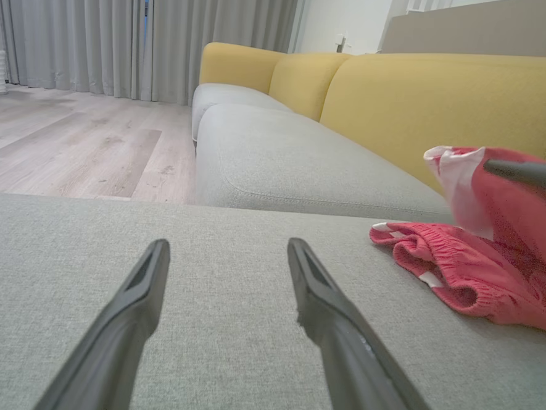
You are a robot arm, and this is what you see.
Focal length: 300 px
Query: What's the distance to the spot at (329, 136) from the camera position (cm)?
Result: Roughly 110.0 cm.
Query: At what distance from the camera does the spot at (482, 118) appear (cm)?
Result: Roughly 76.6 cm.
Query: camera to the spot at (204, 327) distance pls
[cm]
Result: Roughly 19.7 cm.
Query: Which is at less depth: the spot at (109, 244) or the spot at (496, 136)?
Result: The spot at (109, 244).
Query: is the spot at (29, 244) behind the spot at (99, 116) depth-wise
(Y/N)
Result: N.
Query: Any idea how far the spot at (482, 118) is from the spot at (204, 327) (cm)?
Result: Roughly 82.0 cm.
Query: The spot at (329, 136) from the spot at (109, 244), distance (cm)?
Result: Roughly 94.6 cm.
